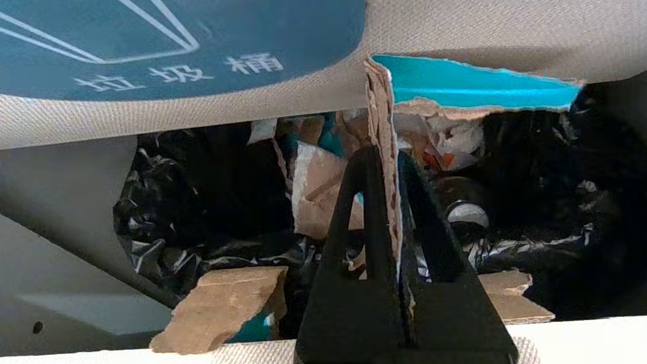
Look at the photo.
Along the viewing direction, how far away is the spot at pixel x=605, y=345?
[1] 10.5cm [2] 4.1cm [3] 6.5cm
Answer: 1
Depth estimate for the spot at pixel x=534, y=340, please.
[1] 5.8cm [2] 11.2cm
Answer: 2
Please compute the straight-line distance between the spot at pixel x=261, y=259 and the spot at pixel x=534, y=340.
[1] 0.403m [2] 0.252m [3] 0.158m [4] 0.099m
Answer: 3
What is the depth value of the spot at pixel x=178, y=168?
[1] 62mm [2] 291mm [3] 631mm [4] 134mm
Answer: 2
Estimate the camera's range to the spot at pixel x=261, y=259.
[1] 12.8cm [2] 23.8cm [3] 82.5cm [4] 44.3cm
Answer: 2
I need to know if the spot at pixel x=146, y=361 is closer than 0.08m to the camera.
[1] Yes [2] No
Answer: 2
